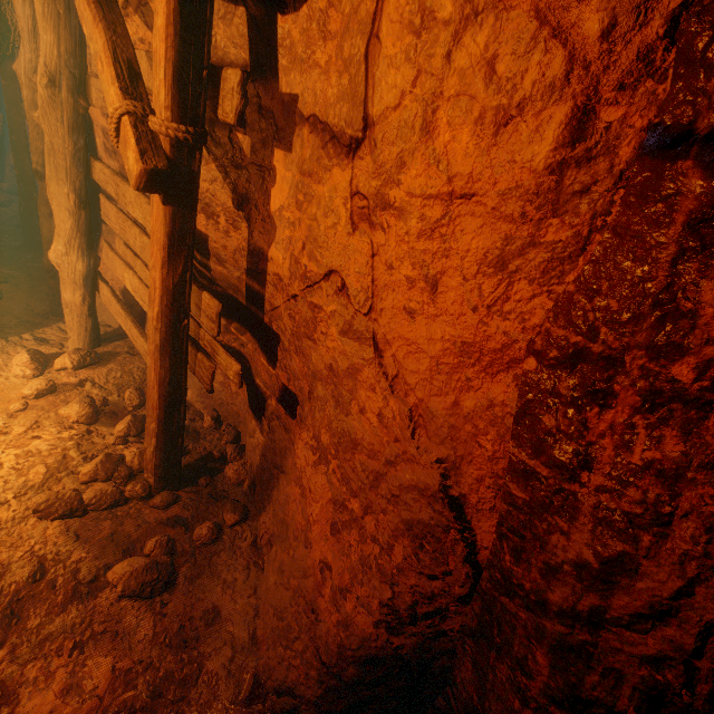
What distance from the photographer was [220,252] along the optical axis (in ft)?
10.2

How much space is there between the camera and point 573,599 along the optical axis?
121cm

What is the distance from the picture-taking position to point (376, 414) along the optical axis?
1.99 meters

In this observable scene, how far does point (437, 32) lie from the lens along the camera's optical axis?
125 centimetres

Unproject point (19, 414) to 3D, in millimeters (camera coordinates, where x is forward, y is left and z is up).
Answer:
(3664, 3464, -590)

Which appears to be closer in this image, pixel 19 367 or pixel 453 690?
pixel 453 690

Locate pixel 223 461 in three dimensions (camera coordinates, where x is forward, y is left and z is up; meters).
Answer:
(3.87, 1.45, -1.13)

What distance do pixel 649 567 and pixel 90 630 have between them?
3.19 m

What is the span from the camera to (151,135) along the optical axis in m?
1.88

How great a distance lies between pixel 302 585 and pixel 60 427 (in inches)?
119

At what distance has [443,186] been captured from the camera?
138 centimetres

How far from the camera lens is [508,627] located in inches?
57.7

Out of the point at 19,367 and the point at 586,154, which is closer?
the point at 586,154

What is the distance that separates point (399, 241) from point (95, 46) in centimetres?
202

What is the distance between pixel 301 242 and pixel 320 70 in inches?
34.7

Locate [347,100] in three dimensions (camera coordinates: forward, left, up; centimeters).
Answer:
(170, 5, 122)

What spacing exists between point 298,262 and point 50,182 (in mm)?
3287

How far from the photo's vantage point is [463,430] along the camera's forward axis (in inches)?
60.5

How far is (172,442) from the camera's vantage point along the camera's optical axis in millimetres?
3020

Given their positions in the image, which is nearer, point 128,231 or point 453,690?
point 453,690

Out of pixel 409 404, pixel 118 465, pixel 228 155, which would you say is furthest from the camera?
pixel 118 465

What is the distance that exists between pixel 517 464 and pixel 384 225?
119 centimetres

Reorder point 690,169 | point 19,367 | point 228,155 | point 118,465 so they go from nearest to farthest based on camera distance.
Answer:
point 690,169
point 228,155
point 118,465
point 19,367
